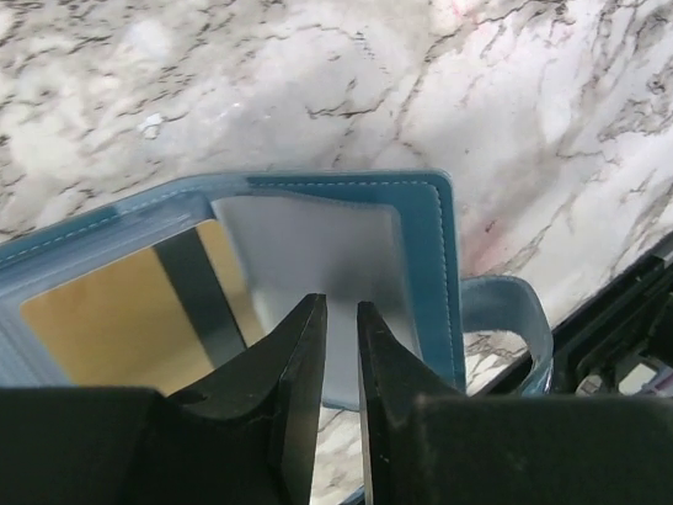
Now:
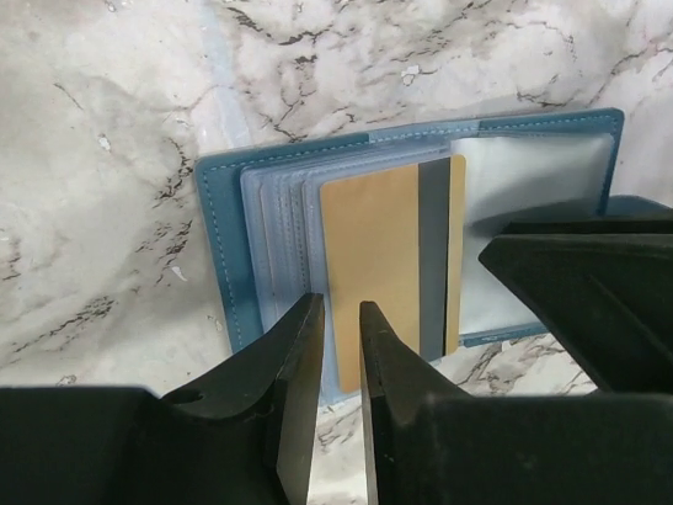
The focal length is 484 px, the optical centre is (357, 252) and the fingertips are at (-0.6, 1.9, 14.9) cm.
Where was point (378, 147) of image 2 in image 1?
[125, 222]
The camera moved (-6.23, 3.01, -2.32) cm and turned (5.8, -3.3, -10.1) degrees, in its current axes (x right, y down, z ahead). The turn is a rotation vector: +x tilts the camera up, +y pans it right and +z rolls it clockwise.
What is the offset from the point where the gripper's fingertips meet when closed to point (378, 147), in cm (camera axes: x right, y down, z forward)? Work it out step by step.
Same point in image 1: (125, 222)
Lens distortion: small
Without the rotation = (125, 222) rotated by (-5.8, 3.3, 10.1) degrees = (164, 234)
Parallax in x = 164 - 378 = -214 px
Pixels from centre = 164 - 357 = -193 px
Depth = (focal length · move right - pixels from centre · move ahead) / parallax = (484 · (-6.23) - (-193) · (-2.32)) / (-214) = (-3015.32 - 447.76) / (-214) = -3463.08 / (-214) = 16.2 cm
Right of the camera = (x - centre x) · depth / focal length = (378 - 357) · 16.2 / 484 = 0.7 cm
Down from the camera = (y - centre y) · depth / focal length = (147 - 252) · 16.2 / 484 = -3.5 cm
Offset = (right, down, depth) - fingertips = (0.7, -3.5, 16.2) - (-0.6, 1.9, 14.9) = (1.3, -5.4, 1.3) cm
Is that point where the fingertips would close? no
